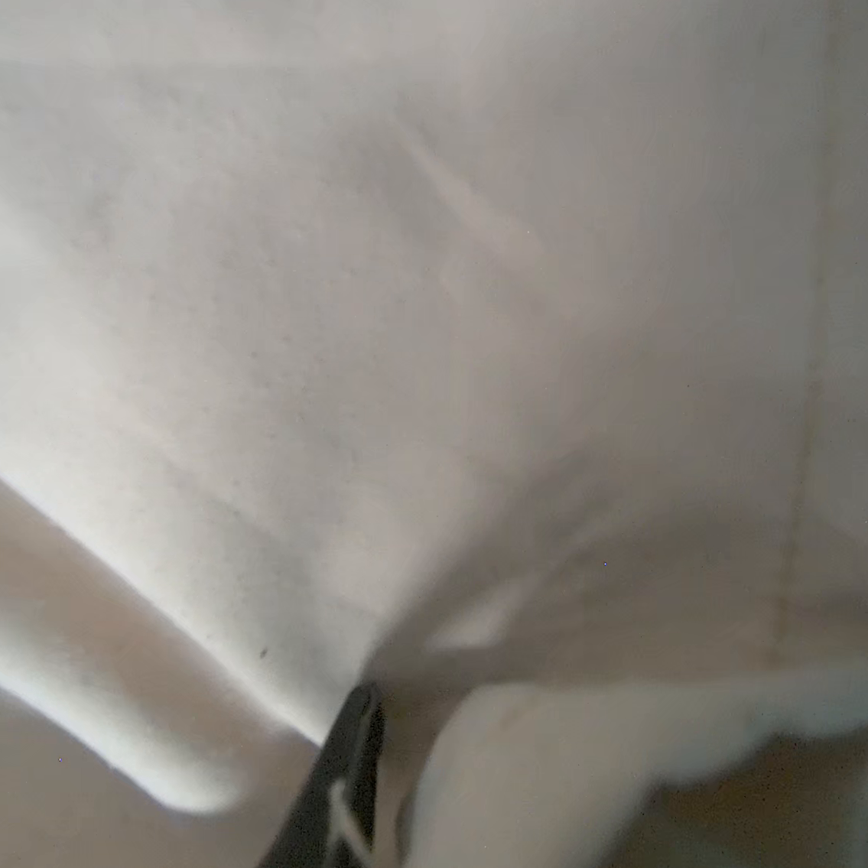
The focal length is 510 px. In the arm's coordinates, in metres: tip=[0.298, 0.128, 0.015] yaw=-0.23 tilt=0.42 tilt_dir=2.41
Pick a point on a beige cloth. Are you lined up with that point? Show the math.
Beige cloth: pixel (448, 328)
Where the gripper would land: (426, 712)
Error right in the picture ~ 0.005 m
Error up in the picture ~ 0.066 m
Picture right, in the arm's axes = (cos(yaw), sin(yaw)) = (cos(-0.23), sin(-0.23)) = (0.974, -0.228)
Picture up, in the arm's axes = (-sin(yaw), cos(yaw)) = (0.228, 0.974)
Move = error right * picture right + error up * picture up = 0.005 * (0.974, -0.228) + 0.066 * (0.228, 0.974) = (0.020, 0.063) m
Target = tip + move = (0.298, 0.128) + (0.020, 0.063) = (0.318, 0.191) m
Distance to move = sqrt(0.020**2 + 0.063**2) = 0.066 m
Lined up (within 0.02 m)? 0.066 >= 0.02, so no
